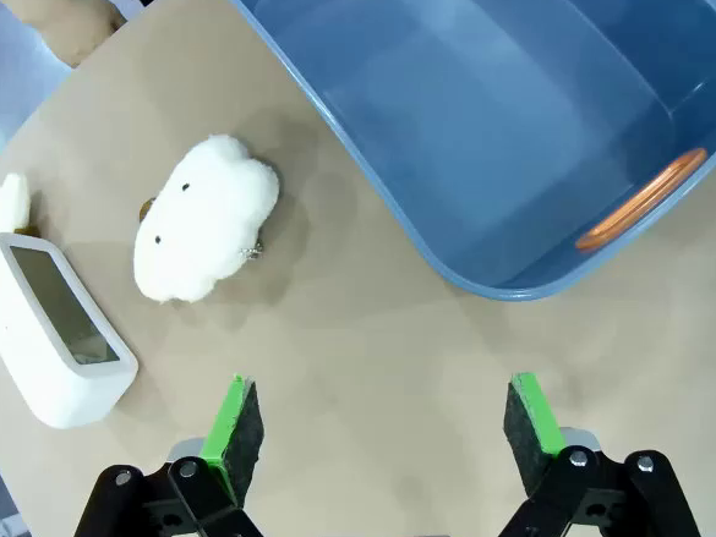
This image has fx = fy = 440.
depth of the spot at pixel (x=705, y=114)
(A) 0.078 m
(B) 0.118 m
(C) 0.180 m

C

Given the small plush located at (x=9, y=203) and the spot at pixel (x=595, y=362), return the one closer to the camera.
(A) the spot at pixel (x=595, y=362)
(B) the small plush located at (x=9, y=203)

A

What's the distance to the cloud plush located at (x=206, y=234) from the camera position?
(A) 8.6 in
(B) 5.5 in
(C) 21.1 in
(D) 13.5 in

A

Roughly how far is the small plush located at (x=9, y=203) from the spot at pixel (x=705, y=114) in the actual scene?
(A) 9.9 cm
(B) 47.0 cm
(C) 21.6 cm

B

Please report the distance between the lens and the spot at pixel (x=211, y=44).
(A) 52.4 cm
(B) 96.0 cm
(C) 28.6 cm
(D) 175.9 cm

C

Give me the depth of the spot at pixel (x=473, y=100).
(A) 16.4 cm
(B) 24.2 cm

B

